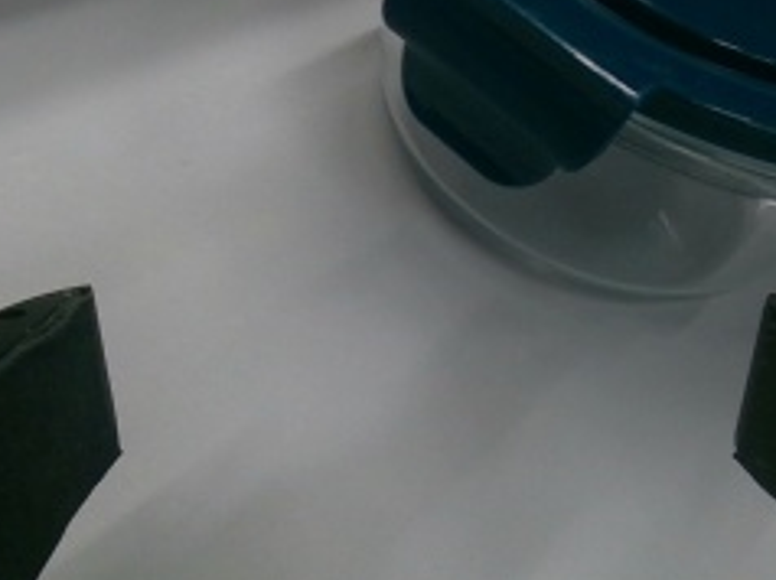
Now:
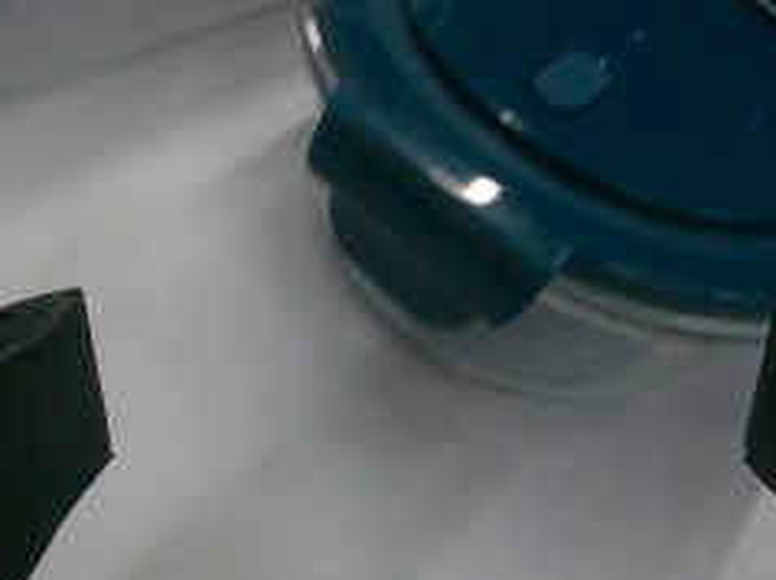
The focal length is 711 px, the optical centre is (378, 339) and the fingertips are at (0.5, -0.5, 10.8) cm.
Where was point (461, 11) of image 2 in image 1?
out of view
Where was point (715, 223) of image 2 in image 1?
out of view
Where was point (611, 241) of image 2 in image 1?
[702, 83]
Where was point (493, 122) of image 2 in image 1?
out of view
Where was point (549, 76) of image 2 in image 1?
out of view
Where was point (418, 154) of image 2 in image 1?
out of view
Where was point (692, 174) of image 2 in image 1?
out of view
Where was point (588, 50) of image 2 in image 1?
out of view
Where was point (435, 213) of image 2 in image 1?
[518, 45]
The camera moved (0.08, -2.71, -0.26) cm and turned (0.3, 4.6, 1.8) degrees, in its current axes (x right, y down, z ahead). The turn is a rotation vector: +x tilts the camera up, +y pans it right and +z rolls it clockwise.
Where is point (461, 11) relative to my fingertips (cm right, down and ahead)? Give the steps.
In image 1: out of view, so can't triangulate
Depth by eye ≈ 14.4 cm
Right of the camera = (x - centre x) * depth / focal length = (461 - 378) * 14.4 / 711 = 1.7 cm
Down from the camera = (y - centre y) * depth / focal length = (11 - 339) * 14.4 / 711 = -6.6 cm
Offset = (right, down, depth) - fingertips = (1.7, -6.6, 14.4) - (0.5, -0.5, 10.8) = (1.2, -6.1, 3.6) cm
Between the fingers? no
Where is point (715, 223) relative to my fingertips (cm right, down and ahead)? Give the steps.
In image 1: out of view, so can't triangulate
Depth by eye ≈ 13.3 cm
Right of the camera = (x - centre x) * depth / focal length = (715 - 378) * 13.3 / 711 = 6.3 cm
Down from the camera = (y - centre y) * depth / focal length = (223 - 339) * 13.3 / 711 = -2.2 cm
Offset = (right, down, depth) - fingertips = (6.3, -2.2, 13.3) - (0.5, -0.5, 10.8) = (5.8, -1.7, 2.5) cm
Between the fingers? no
